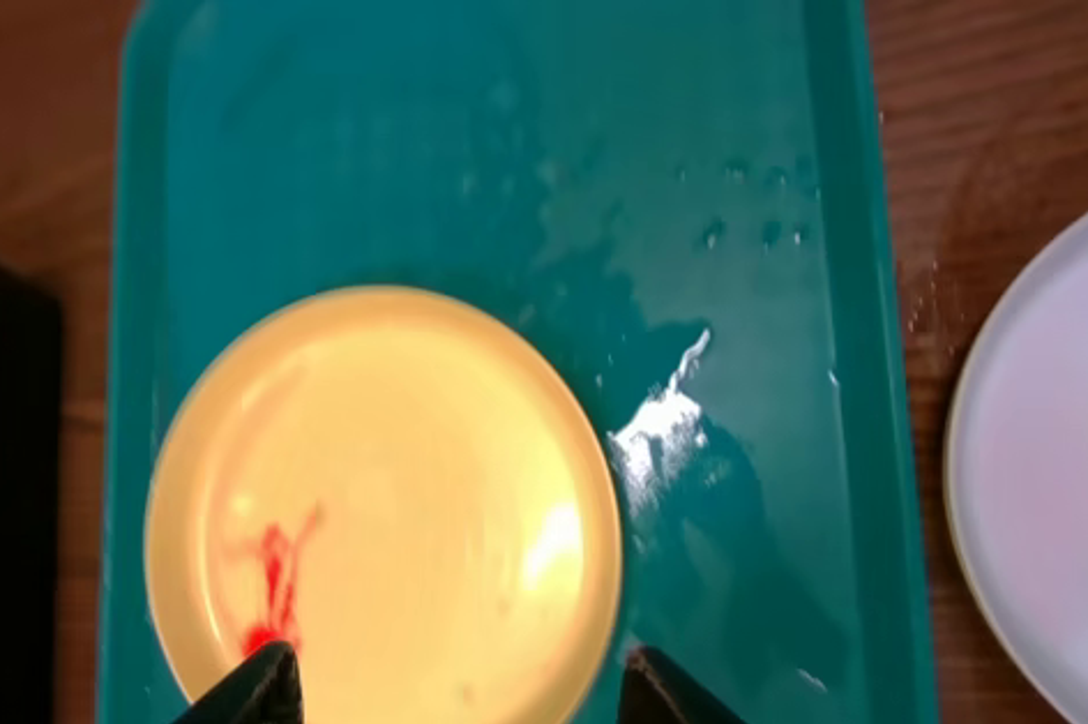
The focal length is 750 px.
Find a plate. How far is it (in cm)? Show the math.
Position in the image: (383, 508)
Endpoints: (198, 384), (576, 708)
Size in pixels = sqrt((576 - 198)^2 + (708 - 384)^2) = 498 px
True size ≈ 19.0 cm
Depth = focal length * true size / size in pixels = 750 * 19.0 / 498 = 28.6 cm
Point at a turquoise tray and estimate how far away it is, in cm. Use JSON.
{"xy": [588, 162], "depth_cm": 28.2}
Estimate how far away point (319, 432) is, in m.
0.30
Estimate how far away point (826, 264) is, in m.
0.25
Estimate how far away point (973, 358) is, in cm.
22.0
